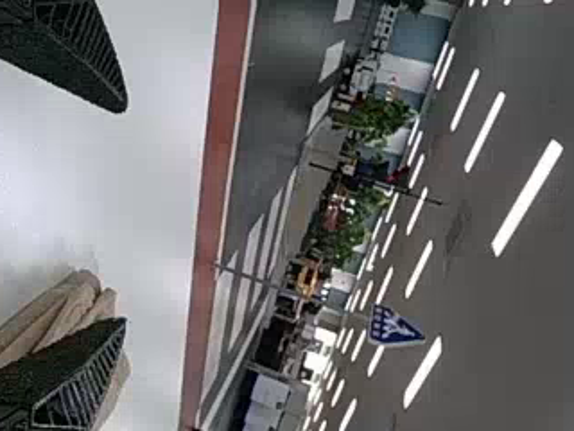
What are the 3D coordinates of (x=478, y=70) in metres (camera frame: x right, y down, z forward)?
(3.796, -2.875, 7.695)

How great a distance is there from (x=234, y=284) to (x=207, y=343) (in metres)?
0.771

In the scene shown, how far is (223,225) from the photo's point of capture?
3.819 m

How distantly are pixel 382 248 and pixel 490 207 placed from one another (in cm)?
821.7

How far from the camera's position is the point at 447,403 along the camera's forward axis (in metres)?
4.237

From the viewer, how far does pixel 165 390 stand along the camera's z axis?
2.463 feet

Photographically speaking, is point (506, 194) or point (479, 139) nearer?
point (506, 194)

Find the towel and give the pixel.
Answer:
(38, 324)

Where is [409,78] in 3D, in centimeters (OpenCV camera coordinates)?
(471.3, -527.7, 1489.3)

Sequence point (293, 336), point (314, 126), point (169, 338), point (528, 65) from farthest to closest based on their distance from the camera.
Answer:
point (293, 336)
point (314, 126)
point (528, 65)
point (169, 338)

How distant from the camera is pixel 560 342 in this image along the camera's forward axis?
2.699m

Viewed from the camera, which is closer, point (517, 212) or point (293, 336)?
point (517, 212)

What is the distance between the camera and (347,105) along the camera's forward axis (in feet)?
30.458

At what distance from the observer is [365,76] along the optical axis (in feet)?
30.055

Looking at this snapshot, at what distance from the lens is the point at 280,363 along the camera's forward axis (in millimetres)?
9720

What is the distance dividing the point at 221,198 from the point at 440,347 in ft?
11.228

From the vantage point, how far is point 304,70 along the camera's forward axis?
200.38 inches

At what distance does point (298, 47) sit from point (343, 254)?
7.600m
